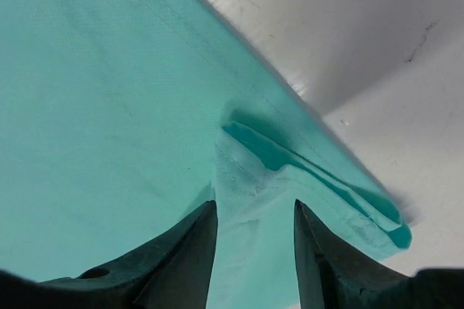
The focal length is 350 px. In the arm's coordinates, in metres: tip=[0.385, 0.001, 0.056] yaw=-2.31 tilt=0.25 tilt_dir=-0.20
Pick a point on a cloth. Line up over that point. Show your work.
Cloth: at (126, 111)
Going straight down, the gripper lands at: (263, 171)
Gap right in the picture: about -0.072 m
Gap up in the picture: about 0.021 m
Picture right, in the arm's axes = (cos(yaw), sin(yaw)) = (cos(-2.31), sin(-2.31)) = (-0.674, -0.739)
Picture up, in the arm's axes = (-sin(yaw), cos(yaw)) = (0.739, -0.674)
Move = gap right * picture right + gap up * picture up = -0.072 * (-0.674, -0.739) + 0.021 * (0.739, -0.674) = (0.064, 0.039) m
Target = tip + move = (0.385, 0.001) + (0.064, 0.039) = (0.449, 0.040) m
Distance to move = sqrt(0.064^2 + 0.039^2) = 0.075 m
Lined up to begin with (within 0.02 m)? 0.075 >= 0.02, so no
